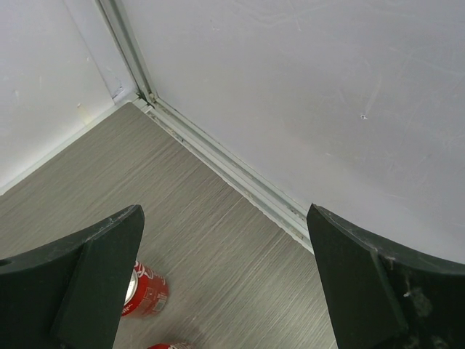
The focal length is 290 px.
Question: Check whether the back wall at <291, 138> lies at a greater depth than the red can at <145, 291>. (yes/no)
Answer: yes

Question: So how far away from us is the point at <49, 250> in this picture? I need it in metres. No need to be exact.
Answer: 0.09

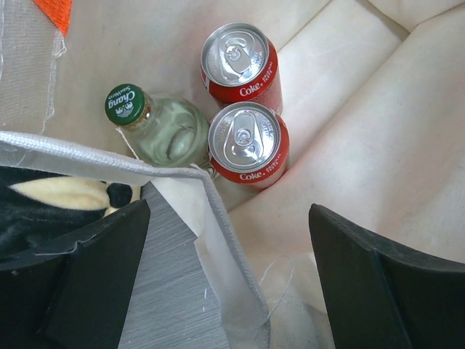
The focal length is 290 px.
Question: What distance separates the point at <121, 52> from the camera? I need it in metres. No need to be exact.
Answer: 0.19

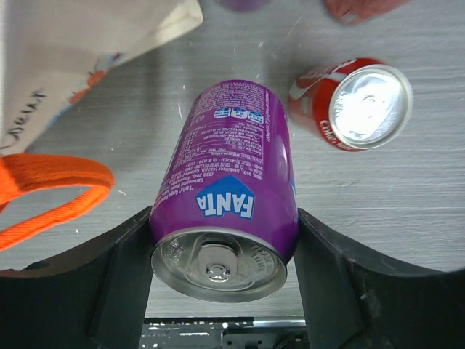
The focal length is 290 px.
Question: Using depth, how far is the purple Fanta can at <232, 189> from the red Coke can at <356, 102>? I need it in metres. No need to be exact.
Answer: 0.12

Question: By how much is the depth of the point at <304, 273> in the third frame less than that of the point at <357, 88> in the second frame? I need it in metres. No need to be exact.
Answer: 0.19

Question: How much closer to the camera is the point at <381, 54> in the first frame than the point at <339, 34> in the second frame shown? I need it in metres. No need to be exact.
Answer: 0.10

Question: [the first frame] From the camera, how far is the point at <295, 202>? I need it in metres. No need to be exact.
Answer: 0.48

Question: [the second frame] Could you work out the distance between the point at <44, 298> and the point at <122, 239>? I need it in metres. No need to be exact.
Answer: 0.05

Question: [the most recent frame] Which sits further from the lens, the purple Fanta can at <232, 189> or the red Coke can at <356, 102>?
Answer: red Coke can

